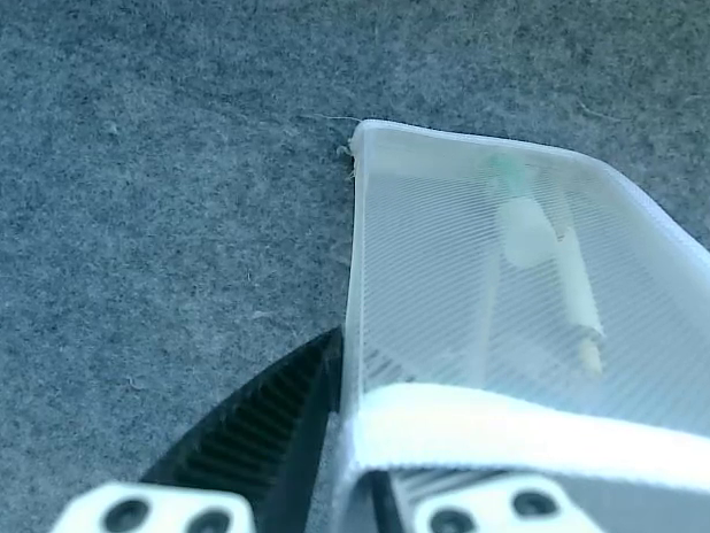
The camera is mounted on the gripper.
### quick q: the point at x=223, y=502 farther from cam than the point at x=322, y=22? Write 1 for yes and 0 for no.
0

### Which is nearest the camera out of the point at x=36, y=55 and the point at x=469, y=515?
The point at x=469, y=515

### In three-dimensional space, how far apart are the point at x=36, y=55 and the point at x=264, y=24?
Around 12.0 centimeters

